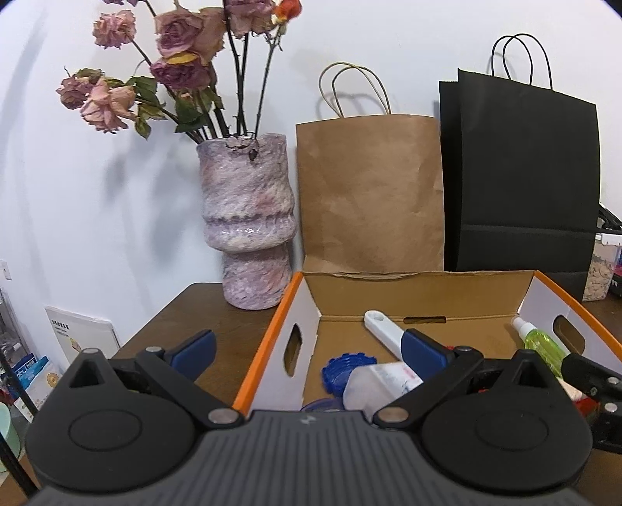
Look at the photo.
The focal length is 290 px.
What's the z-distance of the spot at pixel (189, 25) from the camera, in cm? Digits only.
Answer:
19.8
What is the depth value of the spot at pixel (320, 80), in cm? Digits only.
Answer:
38.6
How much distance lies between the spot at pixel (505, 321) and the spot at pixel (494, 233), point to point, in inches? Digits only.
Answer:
4.8
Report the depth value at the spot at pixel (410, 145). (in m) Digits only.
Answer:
0.352
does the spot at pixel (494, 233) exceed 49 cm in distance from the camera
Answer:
no
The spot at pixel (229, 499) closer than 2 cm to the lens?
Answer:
no
